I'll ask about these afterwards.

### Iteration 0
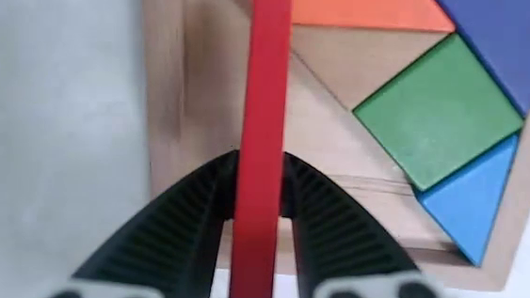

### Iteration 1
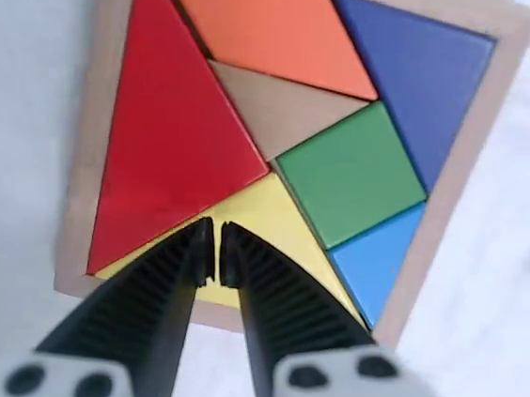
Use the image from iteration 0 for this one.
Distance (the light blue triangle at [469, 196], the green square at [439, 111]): 1.2 inches
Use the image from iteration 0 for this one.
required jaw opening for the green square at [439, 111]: 1.4 inches
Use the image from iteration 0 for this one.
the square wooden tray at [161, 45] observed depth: 4.9 inches
